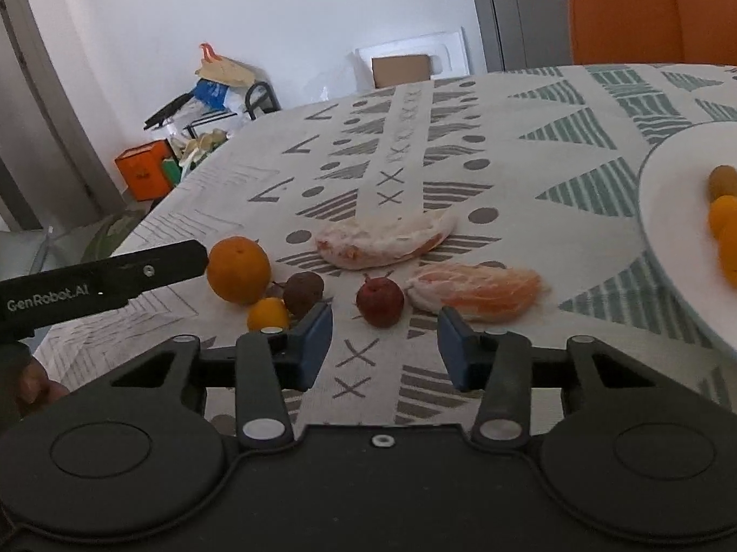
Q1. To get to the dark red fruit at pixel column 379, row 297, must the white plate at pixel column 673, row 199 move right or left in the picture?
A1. left

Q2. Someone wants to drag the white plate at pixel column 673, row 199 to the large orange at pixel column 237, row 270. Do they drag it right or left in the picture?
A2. left

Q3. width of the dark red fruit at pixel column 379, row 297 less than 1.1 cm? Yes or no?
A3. no

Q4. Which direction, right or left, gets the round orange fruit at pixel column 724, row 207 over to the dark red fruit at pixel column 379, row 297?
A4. left

